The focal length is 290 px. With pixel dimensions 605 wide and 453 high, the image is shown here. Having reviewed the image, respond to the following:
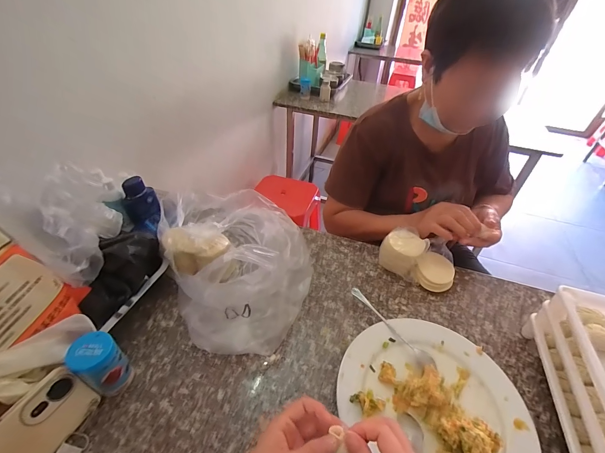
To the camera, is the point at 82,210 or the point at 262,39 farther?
the point at 262,39

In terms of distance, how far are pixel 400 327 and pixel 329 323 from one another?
0.373 ft

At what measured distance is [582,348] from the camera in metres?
0.364

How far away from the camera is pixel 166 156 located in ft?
3.079

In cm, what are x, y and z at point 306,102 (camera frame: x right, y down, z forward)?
(1.9, -59.5, 138.7)

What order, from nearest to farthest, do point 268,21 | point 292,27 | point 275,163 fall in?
point 268,21
point 292,27
point 275,163

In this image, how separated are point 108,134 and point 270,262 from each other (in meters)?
0.521

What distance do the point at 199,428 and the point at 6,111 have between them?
16.73 inches

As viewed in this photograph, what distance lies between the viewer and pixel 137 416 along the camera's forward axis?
379mm

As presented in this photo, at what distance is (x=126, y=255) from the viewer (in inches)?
18.01

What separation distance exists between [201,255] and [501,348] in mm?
524

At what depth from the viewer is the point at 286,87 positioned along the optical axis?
4.745 ft

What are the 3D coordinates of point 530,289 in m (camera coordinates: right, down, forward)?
(0.448, 0.123, 0.568)

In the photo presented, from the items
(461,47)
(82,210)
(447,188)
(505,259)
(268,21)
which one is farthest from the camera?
(505,259)

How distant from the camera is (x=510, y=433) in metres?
0.367

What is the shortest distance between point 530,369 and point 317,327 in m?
0.335

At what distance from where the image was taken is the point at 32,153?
389mm

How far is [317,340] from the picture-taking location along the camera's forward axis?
1.546 ft

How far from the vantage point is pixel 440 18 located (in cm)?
46.3

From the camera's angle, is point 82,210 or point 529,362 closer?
point 82,210

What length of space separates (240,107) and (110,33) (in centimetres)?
62.8

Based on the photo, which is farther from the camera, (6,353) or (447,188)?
(447,188)

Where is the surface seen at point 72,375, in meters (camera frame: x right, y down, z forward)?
(-0.275, 0.178, 0.348)
